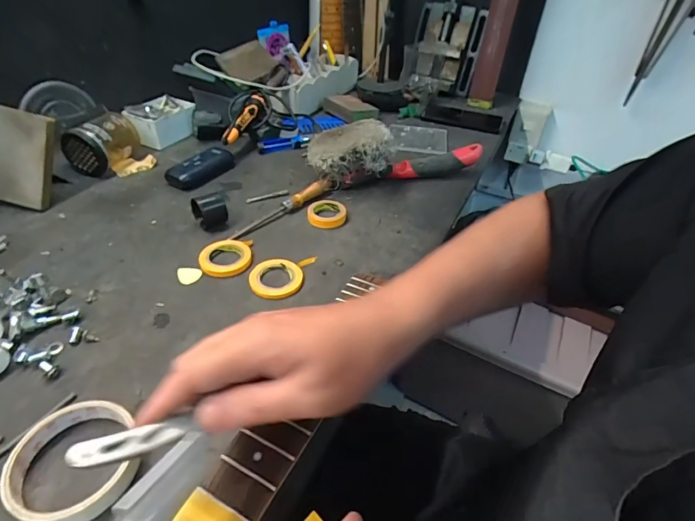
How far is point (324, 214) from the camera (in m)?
0.550
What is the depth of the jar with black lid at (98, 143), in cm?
63.7
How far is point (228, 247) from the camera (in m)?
0.481
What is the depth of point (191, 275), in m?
0.461
